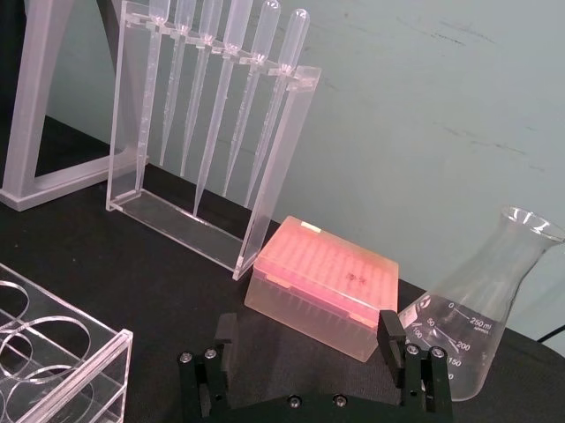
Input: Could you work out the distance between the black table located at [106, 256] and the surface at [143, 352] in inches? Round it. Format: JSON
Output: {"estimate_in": 4}
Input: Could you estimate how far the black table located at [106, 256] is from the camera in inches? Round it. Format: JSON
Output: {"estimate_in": 11}
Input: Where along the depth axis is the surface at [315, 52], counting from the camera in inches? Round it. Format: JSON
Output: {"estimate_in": 23}
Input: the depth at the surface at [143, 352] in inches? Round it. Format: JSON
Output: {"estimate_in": 9}
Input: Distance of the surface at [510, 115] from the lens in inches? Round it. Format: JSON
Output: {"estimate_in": 21}
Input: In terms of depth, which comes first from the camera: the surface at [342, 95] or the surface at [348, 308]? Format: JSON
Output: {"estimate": "surface at [348, 308]"}
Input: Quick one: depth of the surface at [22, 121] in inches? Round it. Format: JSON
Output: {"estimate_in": 11}
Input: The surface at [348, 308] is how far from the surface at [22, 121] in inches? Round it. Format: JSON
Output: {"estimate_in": 12}
